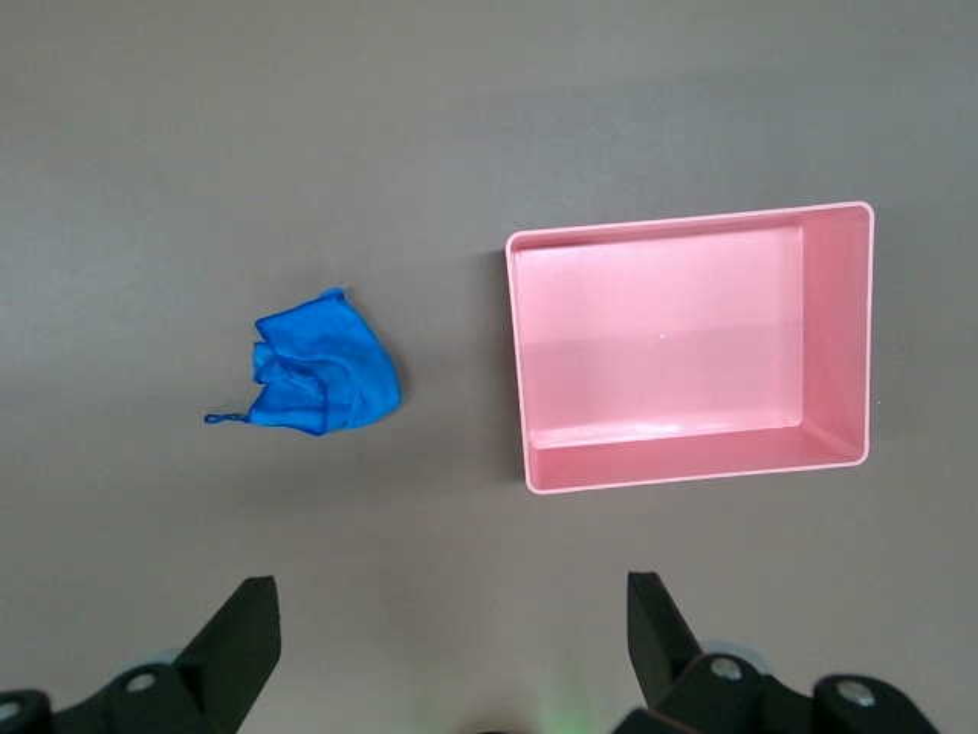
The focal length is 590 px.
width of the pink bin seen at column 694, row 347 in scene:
331 mm
